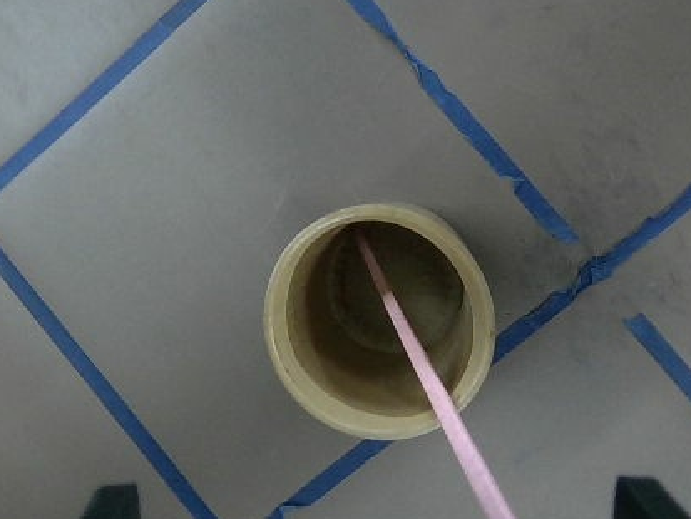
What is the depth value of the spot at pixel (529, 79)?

15.0 inches.

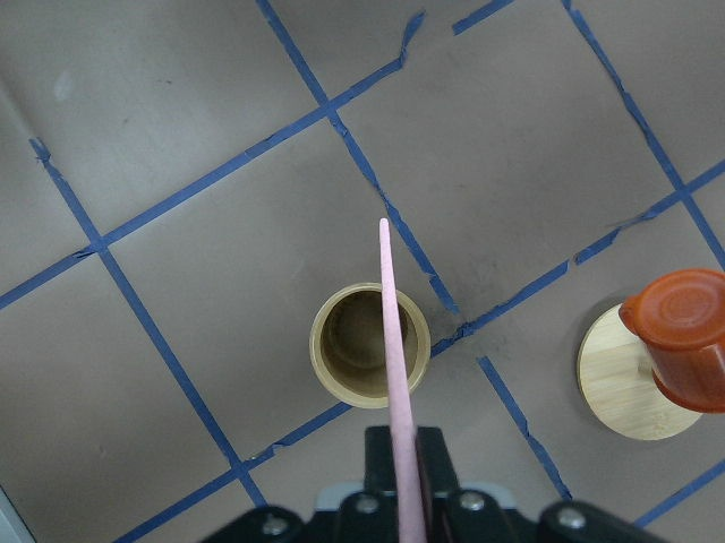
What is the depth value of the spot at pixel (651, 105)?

19.0 inches.

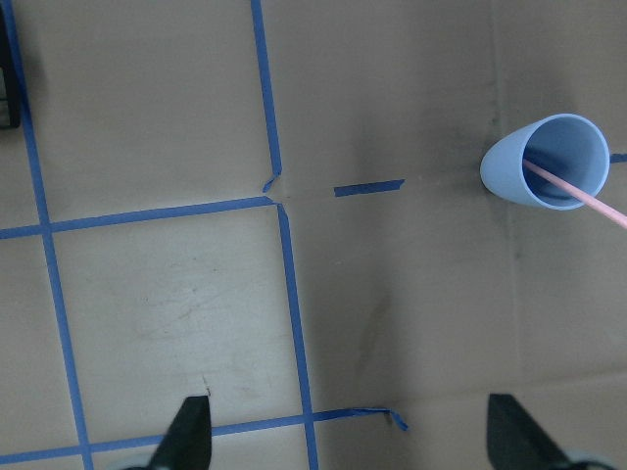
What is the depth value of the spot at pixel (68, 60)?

17.6 inches.

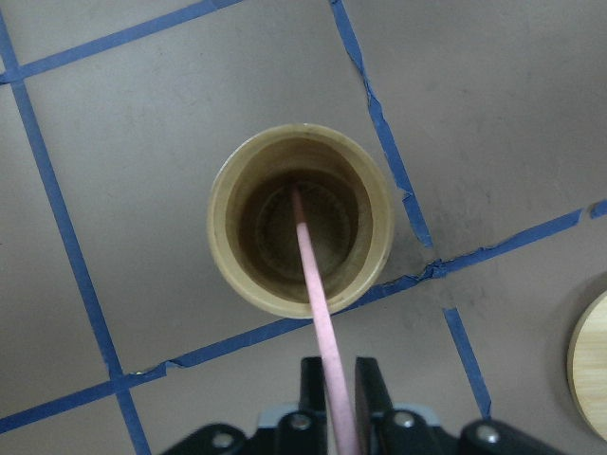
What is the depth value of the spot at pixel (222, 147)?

12.5 inches.

